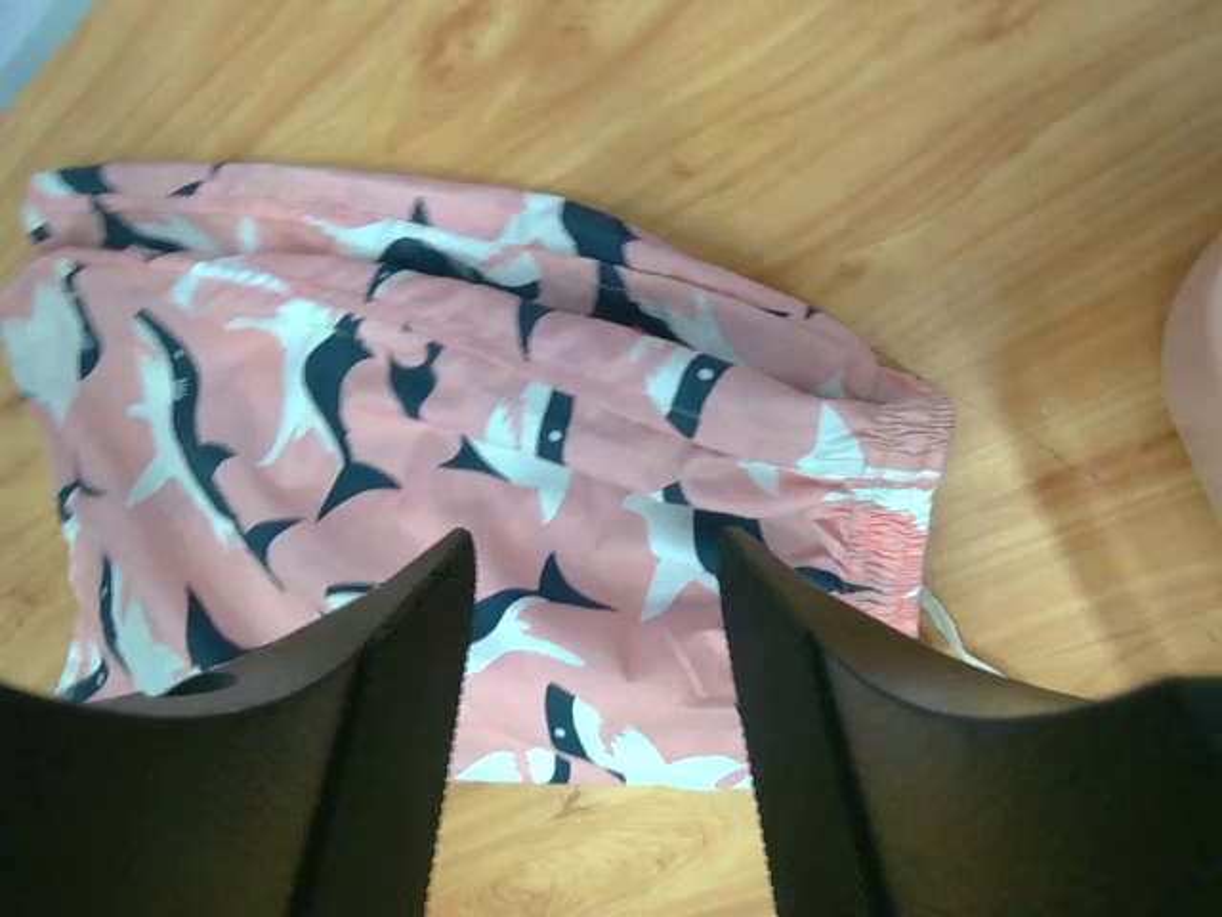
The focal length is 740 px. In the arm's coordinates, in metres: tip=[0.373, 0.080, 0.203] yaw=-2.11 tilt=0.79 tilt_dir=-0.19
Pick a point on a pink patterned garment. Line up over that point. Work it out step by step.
Pink patterned garment: pixel (291, 373)
Where the gripper would land: (717, 466)
Offset right in the picture ≈ -0.216 m
Offset up in the picture ≈ 0.033 m
Picture right, in the arm's axes = (cos(yaw), sin(yaw)) = (cos(-2.11), sin(-2.11)) = (-0.513, -0.858)
Picture up, in the arm's axes = (-sin(yaw), cos(yaw)) = (0.858, -0.513)
Move = offset right × picture right + offset up × picture up = -0.216 × (-0.513, -0.858) + 0.033 × (0.858, -0.513) = (0.139, 0.168) m
New position = tip + move = (0.373, 0.080) + (0.139, 0.168) = (0.512, 0.248) m
Distance to move = √(0.139² + 0.168²) = 0.218 m
Lined up before moving (within 0.02 m)? 0.218 ≥ 0.02, so no
